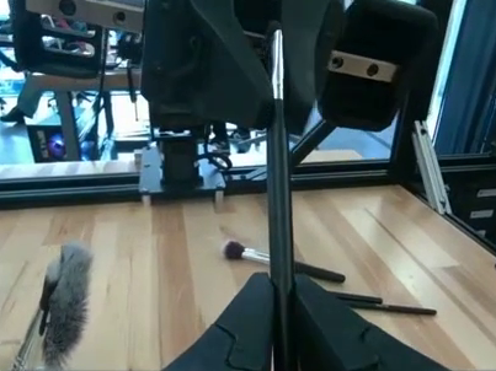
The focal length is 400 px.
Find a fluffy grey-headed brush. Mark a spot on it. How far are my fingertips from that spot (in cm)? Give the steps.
Where the fingertips would meet: pixel (283, 294), depth ≈ 11.0 cm
Fluffy grey-headed brush: pixel (67, 301), depth ≈ 20.8 cm
Forward = object depth - fingertip depth = 20.8 - 11.0 = 9.8 cm
Right of the fingertips ≈ -10.4 cm
Down from the fingertips ≈ 2.1 cm
Distance = √(forward² + right² + down²) = √(9.8² + (-10.4)² + 2.1²) = 14.4 cm
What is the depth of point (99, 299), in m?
0.392
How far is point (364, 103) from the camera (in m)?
0.207
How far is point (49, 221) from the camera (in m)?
0.528
